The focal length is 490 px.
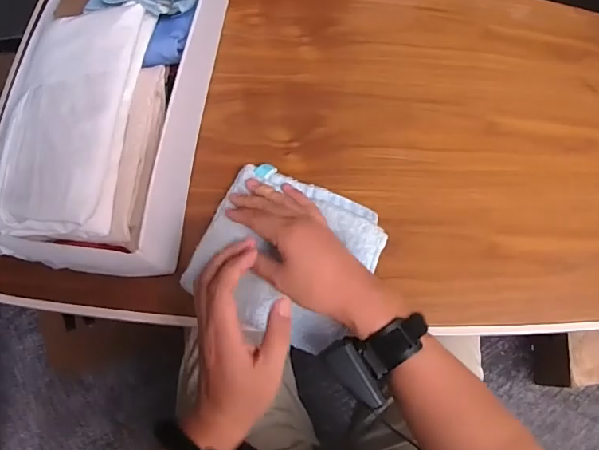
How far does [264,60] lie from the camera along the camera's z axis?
606 mm

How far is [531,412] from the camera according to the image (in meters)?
1.17

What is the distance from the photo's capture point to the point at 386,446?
58.9cm

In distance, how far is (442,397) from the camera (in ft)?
1.26

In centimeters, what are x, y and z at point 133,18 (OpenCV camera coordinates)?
(-18.1, -20.8, 45.8)

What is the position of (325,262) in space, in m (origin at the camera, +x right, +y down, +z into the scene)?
(0.023, 0.033, 0.440)

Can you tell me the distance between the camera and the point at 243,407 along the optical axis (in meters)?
0.40

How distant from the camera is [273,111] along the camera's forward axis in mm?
581

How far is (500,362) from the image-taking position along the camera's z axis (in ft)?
3.86

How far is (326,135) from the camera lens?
57.2cm

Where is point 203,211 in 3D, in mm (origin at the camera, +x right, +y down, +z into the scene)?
(-109, -15, 547)

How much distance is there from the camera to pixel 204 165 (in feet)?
1.83
